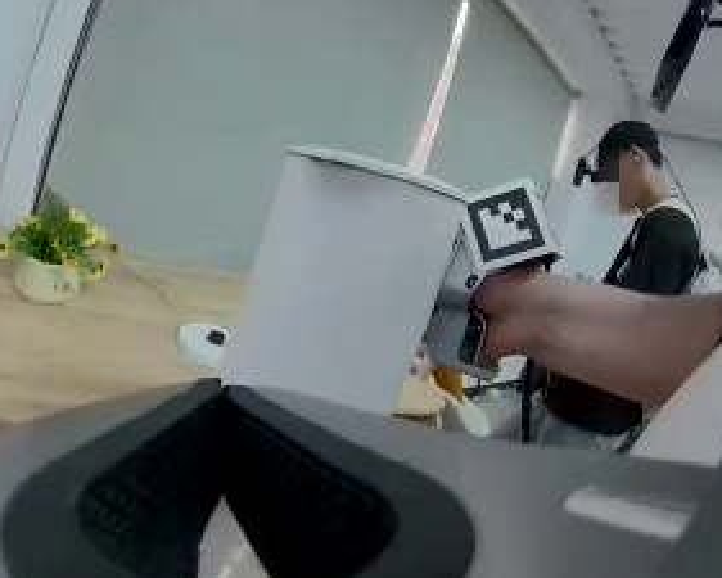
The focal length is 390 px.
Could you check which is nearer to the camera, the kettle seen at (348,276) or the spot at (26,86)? The closer one is the kettle seen at (348,276).
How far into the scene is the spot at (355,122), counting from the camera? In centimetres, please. 168.9 centimetres or so.
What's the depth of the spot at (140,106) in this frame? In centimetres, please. Somewhere near 103.8 centimetres.
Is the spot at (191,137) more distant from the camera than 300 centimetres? No
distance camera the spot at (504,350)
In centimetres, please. About 35.1 centimetres.
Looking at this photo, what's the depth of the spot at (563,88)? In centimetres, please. Maybe 297.3 centimetres.
